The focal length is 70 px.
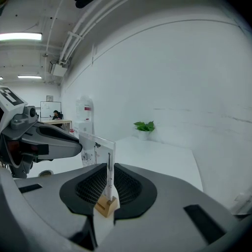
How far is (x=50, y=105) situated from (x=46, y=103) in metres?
0.321

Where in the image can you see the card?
(96, 147)

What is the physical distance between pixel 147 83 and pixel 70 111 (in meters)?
2.708

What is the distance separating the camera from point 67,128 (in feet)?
8.216

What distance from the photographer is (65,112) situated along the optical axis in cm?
269.7

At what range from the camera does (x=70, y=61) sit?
81.28 inches

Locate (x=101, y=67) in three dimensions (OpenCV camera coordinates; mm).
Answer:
(-384, -1027, 1045)

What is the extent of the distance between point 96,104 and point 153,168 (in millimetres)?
1220

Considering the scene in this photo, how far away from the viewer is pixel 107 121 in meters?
1.053

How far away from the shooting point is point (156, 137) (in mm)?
679

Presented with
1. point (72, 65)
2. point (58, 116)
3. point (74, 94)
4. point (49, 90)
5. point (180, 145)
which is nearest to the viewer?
point (180, 145)

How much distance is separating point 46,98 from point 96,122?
5018 millimetres

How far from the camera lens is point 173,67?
1.686 feet

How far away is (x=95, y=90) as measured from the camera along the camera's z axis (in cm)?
119.0

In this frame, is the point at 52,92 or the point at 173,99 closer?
the point at 173,99

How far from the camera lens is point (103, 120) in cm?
111.2

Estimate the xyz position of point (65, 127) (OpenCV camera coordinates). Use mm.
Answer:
(-2831, 86, 2797)

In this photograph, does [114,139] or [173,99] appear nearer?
[173,99]
